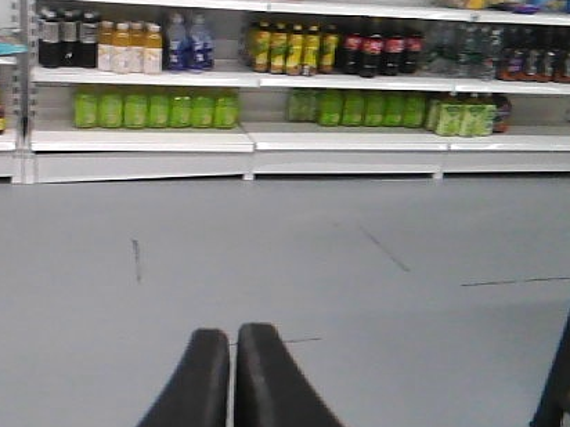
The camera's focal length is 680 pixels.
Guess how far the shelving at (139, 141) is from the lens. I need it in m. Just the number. 2.71
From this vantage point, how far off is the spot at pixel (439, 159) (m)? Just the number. 3.12
